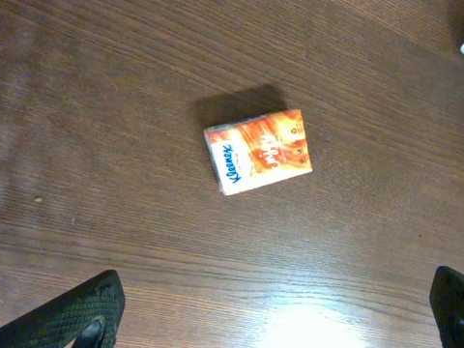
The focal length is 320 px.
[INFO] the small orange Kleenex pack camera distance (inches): 9.5
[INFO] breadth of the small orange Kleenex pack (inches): 2.0
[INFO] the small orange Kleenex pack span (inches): 2.9
